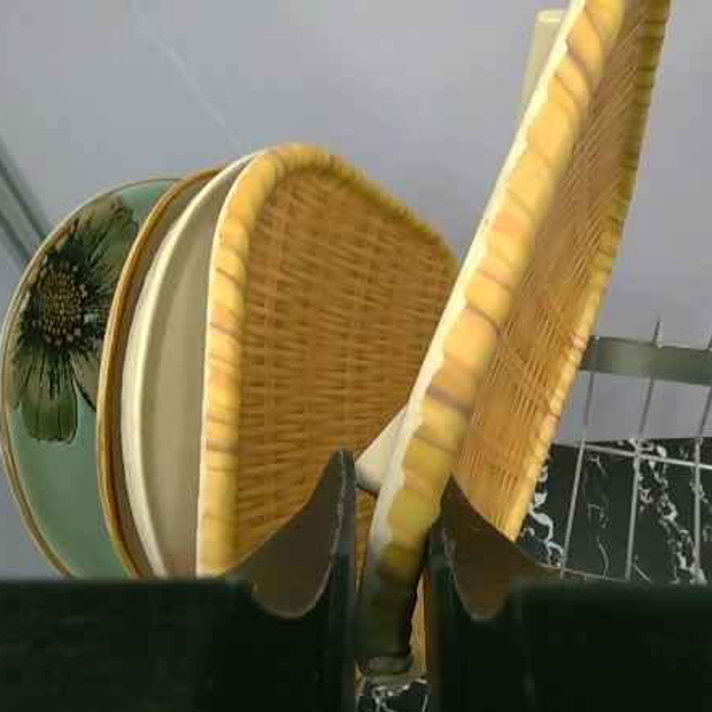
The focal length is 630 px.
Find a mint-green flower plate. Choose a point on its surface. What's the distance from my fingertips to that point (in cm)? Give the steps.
Where the fingertips would meet: at (400, 474), depth: about 14.9 cm
Mint-green flower plate: at (49, 345), depth: about 23.2 cm
Ahead = object depth - fingertip depth = 23.2 - 14.9 = 8.3 cm
Right of the fingertips: about -13.2 cm
Down from the fingertips: about -3.7 cm
Total distance = sqrt(ahead^2 + right^2 + down^2) = sqrt(8.3^2 + (-13.2)^2 + (-3.7)^2) = 16.0 cm
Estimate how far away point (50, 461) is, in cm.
22.8
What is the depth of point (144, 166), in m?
0.505
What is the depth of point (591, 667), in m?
0.036
